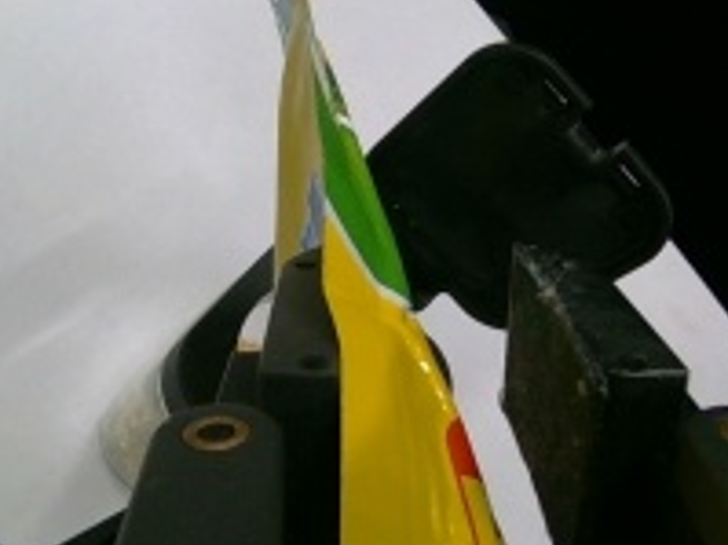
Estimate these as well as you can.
the yellow packet at (411, 480)–the spot at pixel (188, 528) distance = 25 millimetres
more distant: the yellow packet at (411, 480) or the spot at pixel (422, 74) = the spot at pixel (422, 74)
the spot at pixel (20, 34) distance to camera = 308 millimetres
the spot at pixel (590, 155) or the spot at pixel (378, 488) farther away = the spot at pixel (590, 155)
lens-to-spot at pixel (20, 56) distance = 305 millimetres
shallower of the spot at pixel (188, 528) and the spot at pixel (327, 422) = the spot at pixel (188, 528)
distance the spot at pixel (20, 34) to the spot at pixel (590, 155) = 225 millimetres
